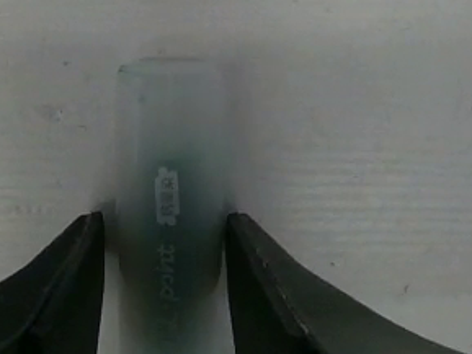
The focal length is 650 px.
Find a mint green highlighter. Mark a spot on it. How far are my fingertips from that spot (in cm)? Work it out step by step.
Where the fingertips would meet: pixel (163, 198), depth ≈ 14.9 cm
Mint green highlighter: pixel (169, 217), depth ≈ 13.5 cm
Forward = object depth − fingertip depth = 13.5 − 14.9 = -1.4 cm
Right of the fingertips ≈ 0.1 cm
Down from the fingertips ≈ 0.2 cm
Straight-line distance = √(forward² + right² + down²) = √((-1.4)² + 0.1² + 0.2²) = 1.4 cm
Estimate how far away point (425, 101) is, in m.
0.14
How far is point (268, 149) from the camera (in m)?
0.15
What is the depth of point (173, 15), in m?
0.14
